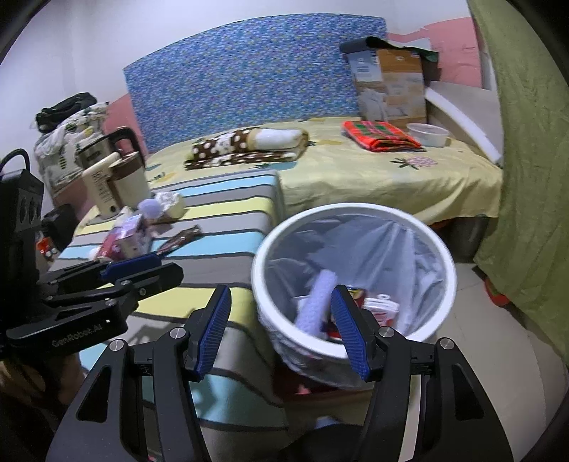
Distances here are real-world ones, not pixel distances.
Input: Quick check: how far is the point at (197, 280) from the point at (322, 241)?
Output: Approximately 19.8 centimetres
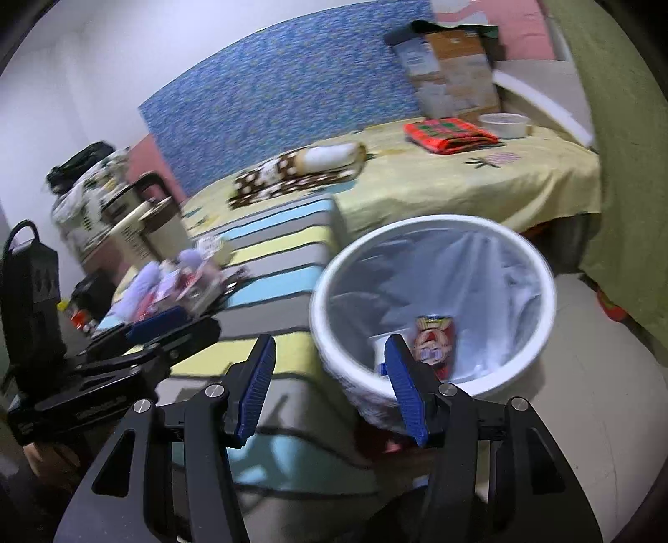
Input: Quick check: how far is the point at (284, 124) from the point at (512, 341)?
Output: Approximately 149.6 centimetres
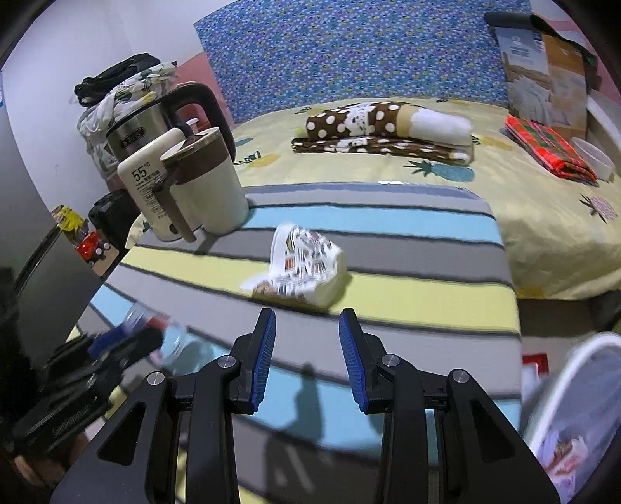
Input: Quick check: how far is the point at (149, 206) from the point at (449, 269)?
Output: Approximately 39.9 centimetres
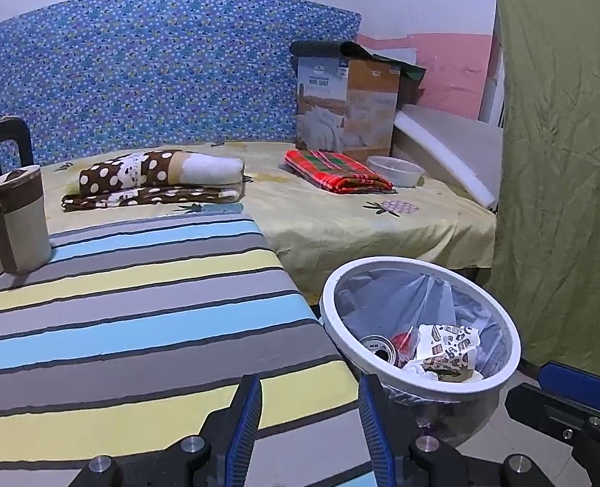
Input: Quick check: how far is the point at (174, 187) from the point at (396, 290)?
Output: Approximately 61.8 centimetres
